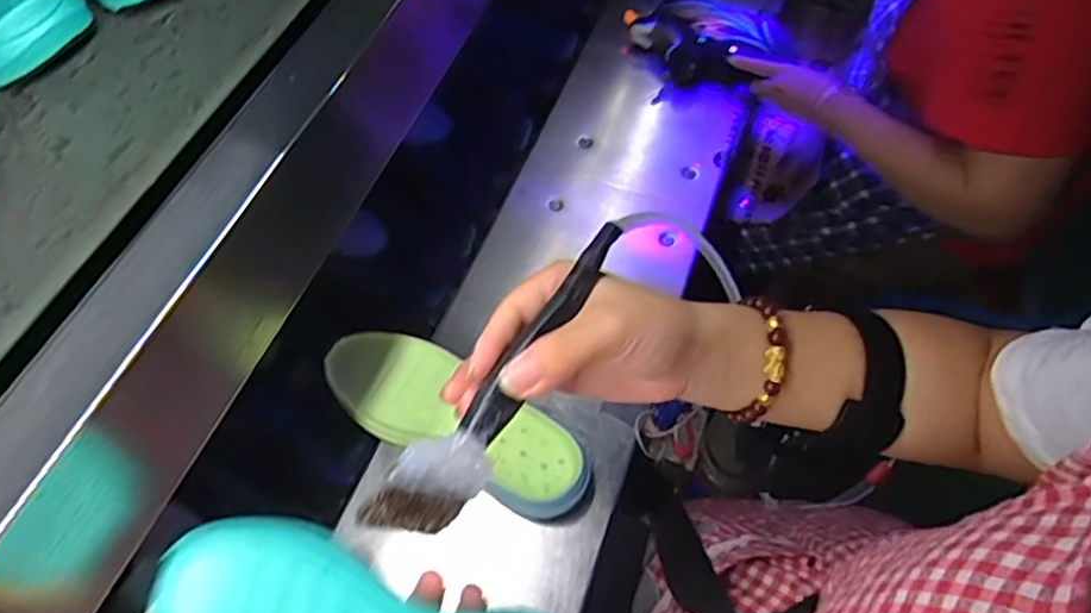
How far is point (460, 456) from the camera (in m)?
0.290
